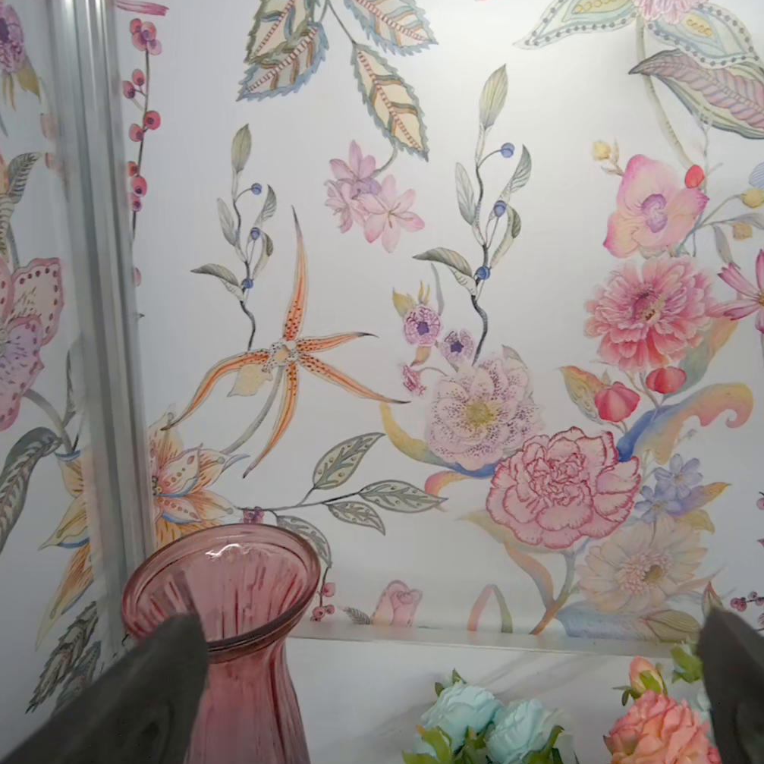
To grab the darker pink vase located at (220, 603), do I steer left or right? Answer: Left.
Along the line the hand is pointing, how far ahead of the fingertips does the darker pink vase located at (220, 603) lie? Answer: 6 inches.
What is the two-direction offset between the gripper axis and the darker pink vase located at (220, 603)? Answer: 6 inches left / 7 inches down.
